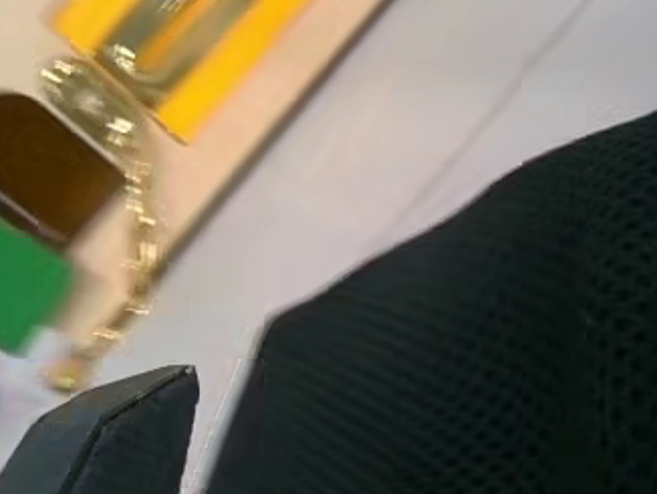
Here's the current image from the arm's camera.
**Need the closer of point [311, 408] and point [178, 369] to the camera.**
point [178, 369]

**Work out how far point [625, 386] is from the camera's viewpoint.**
10.3 centimetres

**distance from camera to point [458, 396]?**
14.9 centimetres

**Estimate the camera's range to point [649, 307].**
10.6 centimetres

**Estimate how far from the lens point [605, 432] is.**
10.3 centimetres

